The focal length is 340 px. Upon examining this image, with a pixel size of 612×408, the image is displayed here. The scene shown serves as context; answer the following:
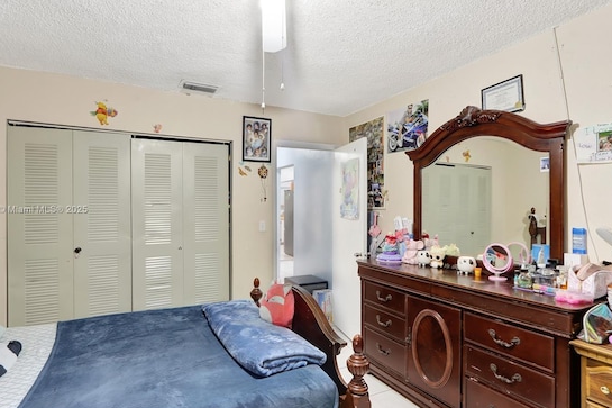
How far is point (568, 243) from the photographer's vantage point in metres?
1.99

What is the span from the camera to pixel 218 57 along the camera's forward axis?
254 centimetres

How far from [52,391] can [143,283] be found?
76.8 inches

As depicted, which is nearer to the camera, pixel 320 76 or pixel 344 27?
pixel 344 27

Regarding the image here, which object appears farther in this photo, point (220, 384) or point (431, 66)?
point (431, 66)

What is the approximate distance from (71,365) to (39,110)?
2276 mm

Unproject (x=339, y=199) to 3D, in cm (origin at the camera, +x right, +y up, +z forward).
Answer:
(37, 5, 379)

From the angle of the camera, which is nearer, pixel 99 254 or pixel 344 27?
pixel 344 27

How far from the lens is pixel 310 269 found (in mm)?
4435

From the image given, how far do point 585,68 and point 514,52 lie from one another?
18.3 inches

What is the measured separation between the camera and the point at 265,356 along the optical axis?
57.5 inches

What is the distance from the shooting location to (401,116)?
321cm

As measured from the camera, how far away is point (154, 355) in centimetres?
163

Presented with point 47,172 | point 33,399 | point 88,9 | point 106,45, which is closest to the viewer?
point 33,399

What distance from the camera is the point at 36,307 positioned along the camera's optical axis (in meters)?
2.80

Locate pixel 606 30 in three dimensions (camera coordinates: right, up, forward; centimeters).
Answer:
(161, 93, 187)

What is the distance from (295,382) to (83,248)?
248cm

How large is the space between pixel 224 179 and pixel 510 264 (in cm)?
262

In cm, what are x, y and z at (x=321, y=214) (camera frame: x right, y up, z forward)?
(19, -13, 418)

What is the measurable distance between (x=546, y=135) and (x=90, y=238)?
354 cm

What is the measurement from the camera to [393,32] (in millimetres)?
2150

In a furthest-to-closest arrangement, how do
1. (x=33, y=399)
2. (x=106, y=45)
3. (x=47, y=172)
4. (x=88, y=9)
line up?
(x=47, y=172)
(x=106, y=45)
(x=88, y=9)
(x=33, y=399)

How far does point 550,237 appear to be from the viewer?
2.05 metres
